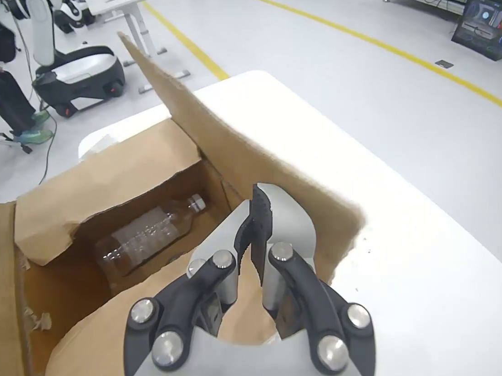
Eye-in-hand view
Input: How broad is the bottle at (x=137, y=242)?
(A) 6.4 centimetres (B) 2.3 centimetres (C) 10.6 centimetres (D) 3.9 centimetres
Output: (A) 6.4 centimetres
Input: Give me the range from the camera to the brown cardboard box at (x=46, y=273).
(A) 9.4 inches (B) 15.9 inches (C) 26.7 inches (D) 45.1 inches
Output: (A) 9.4 inches
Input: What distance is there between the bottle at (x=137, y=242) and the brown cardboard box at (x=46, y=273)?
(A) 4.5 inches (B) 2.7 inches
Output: (A) 4.5 inches
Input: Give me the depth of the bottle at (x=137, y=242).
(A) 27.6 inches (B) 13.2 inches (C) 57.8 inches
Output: (B) 13.2 inches
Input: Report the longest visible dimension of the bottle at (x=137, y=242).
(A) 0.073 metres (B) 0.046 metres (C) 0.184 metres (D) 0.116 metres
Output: (C) 0.184 metres
